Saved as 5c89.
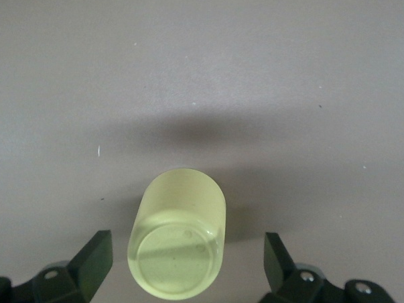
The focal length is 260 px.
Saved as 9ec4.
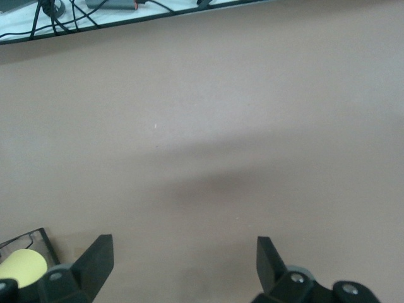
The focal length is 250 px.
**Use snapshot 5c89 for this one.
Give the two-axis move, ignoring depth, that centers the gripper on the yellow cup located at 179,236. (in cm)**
It needs 0.5 cm to the left and 1.0 cm up.

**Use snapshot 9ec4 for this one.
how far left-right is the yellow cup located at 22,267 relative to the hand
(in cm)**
30.8 cm to the left, approximately.

